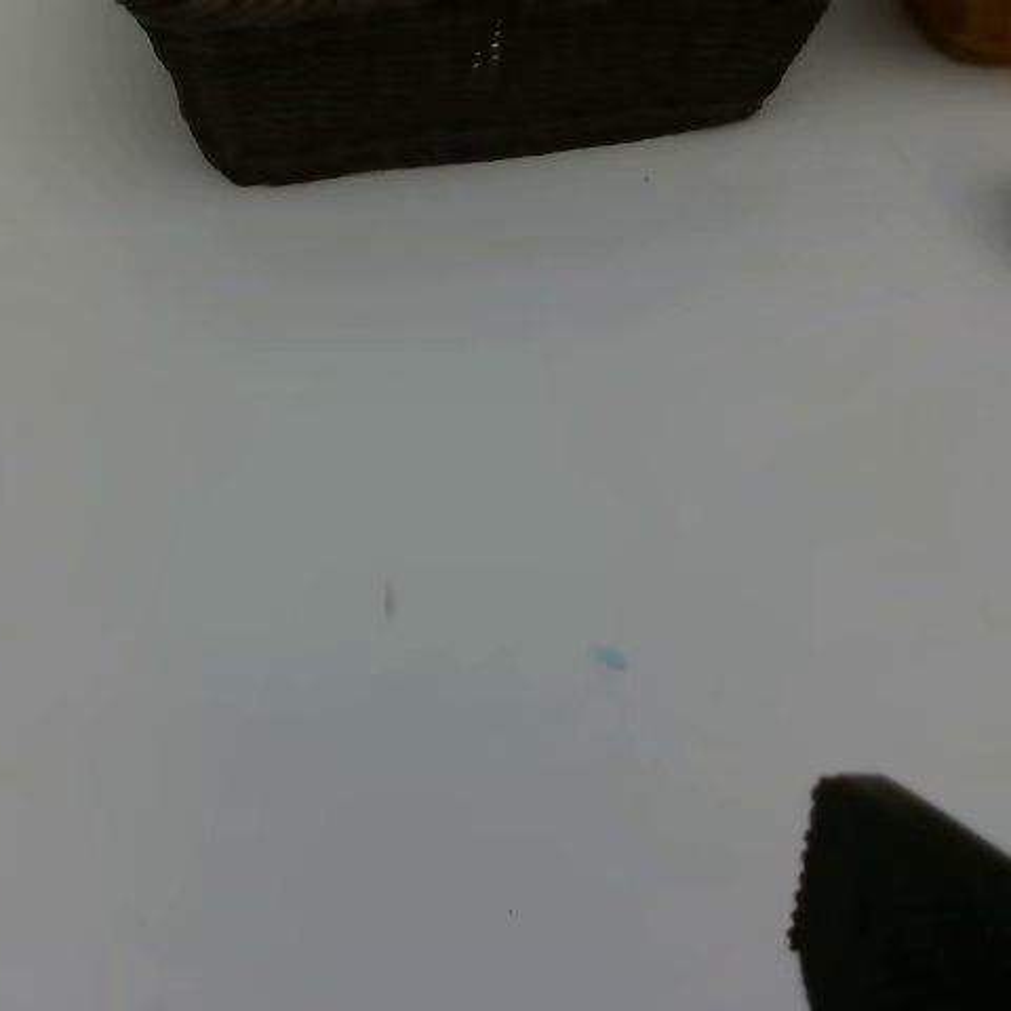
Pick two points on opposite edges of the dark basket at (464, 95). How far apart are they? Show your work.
Actual size: about 24.6 cm
Edges: (177, 93), (769, 93)
Apparent size = 769 - 177 = 592 px
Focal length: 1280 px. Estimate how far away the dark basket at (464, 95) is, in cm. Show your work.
Depth = focal length * actual size / apparent size = 1280 * 24.6 / 592 = 53.2 cm
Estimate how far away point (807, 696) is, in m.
0.40
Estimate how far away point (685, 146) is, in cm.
54.8
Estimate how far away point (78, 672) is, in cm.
39.9
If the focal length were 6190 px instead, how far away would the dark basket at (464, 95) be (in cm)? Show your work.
Depth = focal length * actual size / apparent size = 6190 * 24.6 / 592 = 257.2 cm
